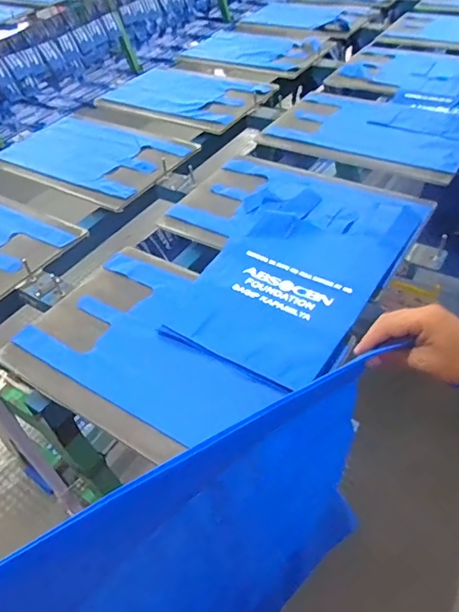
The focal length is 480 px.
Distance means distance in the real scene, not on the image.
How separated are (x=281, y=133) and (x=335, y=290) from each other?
0.796m

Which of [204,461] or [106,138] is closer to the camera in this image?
[204,461]

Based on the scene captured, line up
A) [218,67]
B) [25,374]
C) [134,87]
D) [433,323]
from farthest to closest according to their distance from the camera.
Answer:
[218,67]
[134,87]
[25,374]
[433,323]

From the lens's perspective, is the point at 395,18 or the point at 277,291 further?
the point at 395,18

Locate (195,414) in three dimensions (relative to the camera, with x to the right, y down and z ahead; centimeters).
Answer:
(-5.9, 18.8, 82.3)

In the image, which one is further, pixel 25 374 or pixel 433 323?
pixel 25 374

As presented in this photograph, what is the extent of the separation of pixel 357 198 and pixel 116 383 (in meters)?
0.758

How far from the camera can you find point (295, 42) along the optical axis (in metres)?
2.072

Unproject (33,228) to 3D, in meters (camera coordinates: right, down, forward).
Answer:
(-0.514, -0.203, 1.252)

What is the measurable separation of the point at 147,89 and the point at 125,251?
1.090 m

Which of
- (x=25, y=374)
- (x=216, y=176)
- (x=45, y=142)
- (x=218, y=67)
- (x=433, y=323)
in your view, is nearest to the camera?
(x=433, y=323)

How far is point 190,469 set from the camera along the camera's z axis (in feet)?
1.176

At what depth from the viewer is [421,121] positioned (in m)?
1.529

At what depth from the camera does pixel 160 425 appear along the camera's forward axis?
81.2 centimetres

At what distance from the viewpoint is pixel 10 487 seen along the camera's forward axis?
1640 millimetres

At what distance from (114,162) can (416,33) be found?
1667 mm

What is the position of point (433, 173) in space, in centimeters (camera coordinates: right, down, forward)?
(55.8, -36.2, 130.3)

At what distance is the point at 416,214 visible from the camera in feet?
3.809

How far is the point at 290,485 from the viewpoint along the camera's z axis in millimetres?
495

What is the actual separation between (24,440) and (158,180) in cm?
80.3

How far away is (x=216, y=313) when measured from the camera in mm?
970

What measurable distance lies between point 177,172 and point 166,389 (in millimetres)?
767

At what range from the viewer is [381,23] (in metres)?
2.318
